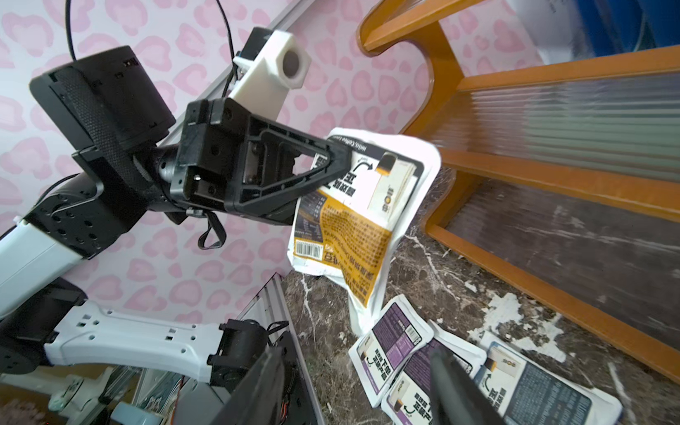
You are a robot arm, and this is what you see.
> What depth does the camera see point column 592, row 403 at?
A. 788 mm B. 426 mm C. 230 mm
C. 230 mm
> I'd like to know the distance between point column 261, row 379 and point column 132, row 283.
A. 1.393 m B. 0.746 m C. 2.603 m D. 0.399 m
B. 0.746 m
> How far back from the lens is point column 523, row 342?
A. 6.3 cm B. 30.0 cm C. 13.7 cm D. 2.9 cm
B. 30.0 cm
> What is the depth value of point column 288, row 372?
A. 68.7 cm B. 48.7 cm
B. 48.7 cm
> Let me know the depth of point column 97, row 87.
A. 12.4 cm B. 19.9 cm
B. 19.9 cm
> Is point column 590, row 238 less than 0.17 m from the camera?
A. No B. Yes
A. No
